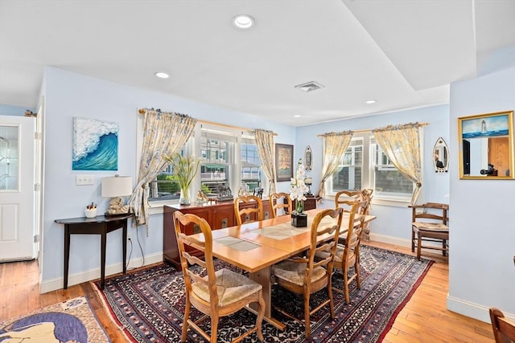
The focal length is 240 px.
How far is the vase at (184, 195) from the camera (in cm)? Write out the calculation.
Opposite edges: (184, 188), (185, 205)
Actual size ≈ 26.1 cm
Size in the image = √((185 − 184)² + (205 − 188)²) = 17 px
Depth = focal length × actual size ÷ size in the image = 240 × 26.1 ÷ 17 = 368.5 cm
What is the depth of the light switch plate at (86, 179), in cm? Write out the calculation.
Opposite edges: (75, 180), (94, 180)
Actual size ≈ 24.1 cm
Size in the image = 94 − 75 = 19 px
Depth = focal length × actual size ÷ size in the image = 240 × 24.1 ÷ 19 = 304.4 cm
